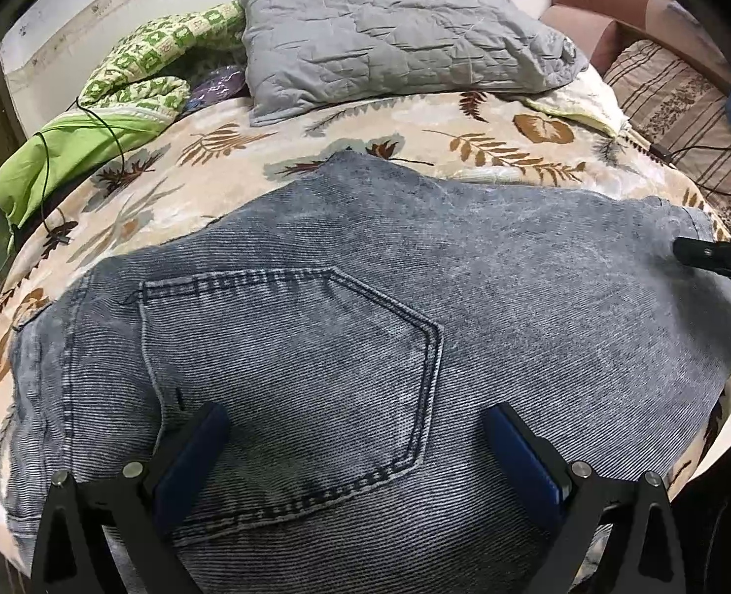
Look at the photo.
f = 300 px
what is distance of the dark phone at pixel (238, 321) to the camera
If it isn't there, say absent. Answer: absent
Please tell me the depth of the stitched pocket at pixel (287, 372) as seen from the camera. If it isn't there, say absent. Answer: 117 mm
